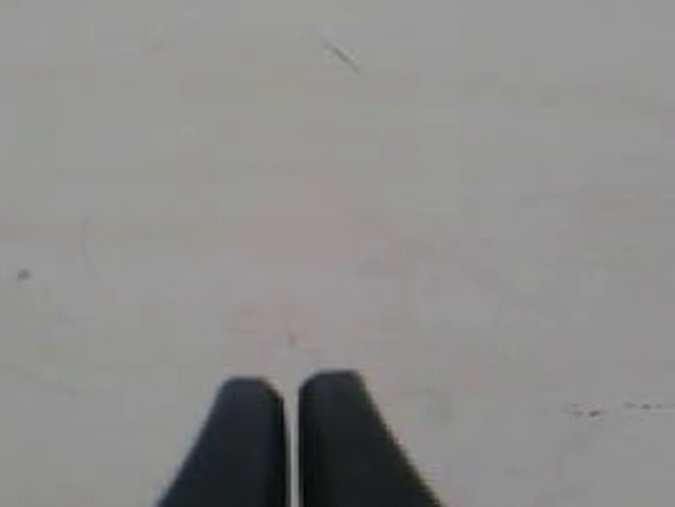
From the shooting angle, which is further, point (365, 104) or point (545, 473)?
point (365, 104)

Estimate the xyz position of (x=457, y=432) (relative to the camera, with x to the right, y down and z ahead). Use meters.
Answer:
(0.033, 0.049, 0.347)

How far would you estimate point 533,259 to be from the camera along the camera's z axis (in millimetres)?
399

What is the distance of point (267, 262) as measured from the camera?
0.398 m

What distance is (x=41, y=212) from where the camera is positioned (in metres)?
0.417

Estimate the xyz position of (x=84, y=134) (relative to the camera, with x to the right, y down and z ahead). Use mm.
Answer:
(-93, -44, 450)

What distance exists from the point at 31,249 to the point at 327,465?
0.323 meters

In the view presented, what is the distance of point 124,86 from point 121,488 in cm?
19.0

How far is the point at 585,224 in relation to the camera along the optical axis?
16.22 inches

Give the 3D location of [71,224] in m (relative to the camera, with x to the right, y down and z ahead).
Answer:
(-0.089, -0.010, 0.412)

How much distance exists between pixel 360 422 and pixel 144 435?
0.252m

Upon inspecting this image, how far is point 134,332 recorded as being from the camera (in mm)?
375

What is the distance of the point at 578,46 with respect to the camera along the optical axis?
19.44 inches

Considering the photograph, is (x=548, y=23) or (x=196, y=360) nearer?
(x=196, y=360)

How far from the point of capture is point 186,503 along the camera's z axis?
0.091m

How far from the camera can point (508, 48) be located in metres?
0.492

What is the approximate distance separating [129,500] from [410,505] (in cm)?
25.2

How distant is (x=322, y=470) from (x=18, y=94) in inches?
15.75

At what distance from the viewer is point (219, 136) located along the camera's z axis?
0.448 metres

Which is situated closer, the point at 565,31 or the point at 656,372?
the point at 656,372

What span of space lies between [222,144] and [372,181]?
0.059 metres
